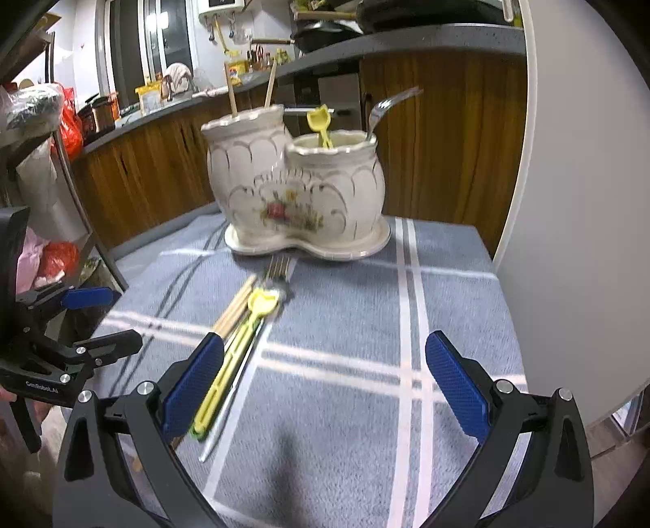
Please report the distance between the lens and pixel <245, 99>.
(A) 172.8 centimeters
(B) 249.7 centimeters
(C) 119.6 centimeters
C
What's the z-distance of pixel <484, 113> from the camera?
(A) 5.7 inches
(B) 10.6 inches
B
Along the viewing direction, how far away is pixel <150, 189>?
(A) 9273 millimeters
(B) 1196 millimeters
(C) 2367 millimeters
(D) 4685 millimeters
B
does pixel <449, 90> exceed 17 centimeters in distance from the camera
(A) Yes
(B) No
A
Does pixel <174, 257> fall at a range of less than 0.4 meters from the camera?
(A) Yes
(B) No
A
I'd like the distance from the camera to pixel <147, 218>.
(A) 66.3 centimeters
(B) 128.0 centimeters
B
